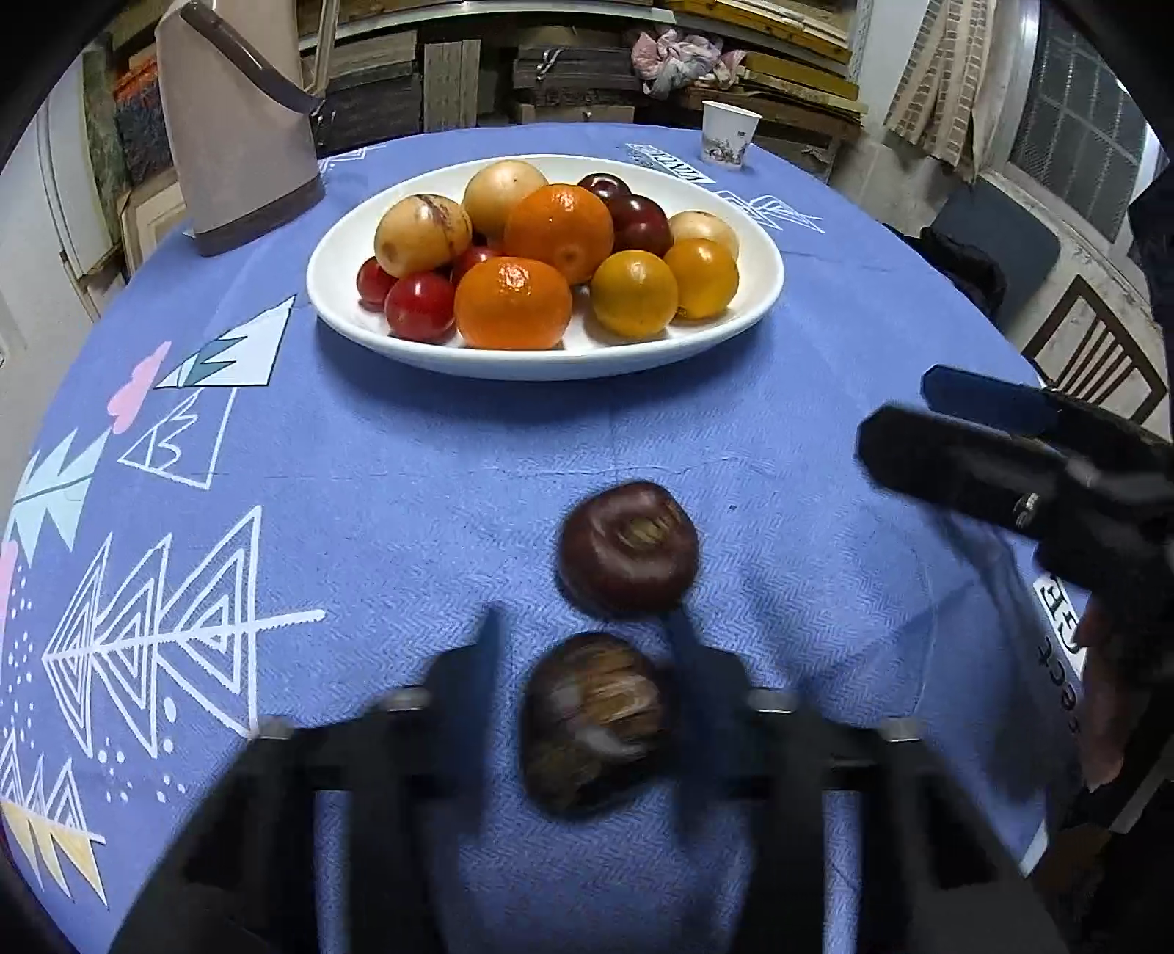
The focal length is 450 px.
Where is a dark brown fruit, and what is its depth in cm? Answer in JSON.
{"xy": [629, 551], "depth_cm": 12.1}
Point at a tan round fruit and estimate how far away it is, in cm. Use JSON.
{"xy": [422, 233], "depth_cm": 15.1}
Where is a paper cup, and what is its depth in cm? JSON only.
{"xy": [727, 127], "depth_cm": 37.4}
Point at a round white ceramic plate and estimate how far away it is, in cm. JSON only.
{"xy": [588, 352], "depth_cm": 14.2}
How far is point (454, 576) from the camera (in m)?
0.14
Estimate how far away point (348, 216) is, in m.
0.21
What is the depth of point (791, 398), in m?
0.19
